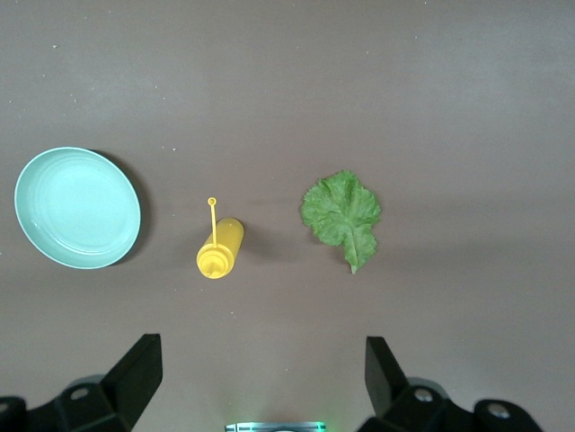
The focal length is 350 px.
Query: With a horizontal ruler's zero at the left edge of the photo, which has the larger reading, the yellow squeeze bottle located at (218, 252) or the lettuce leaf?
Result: The lettuce leaf
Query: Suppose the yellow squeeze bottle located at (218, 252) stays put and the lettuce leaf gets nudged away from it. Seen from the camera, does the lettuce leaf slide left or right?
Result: Right
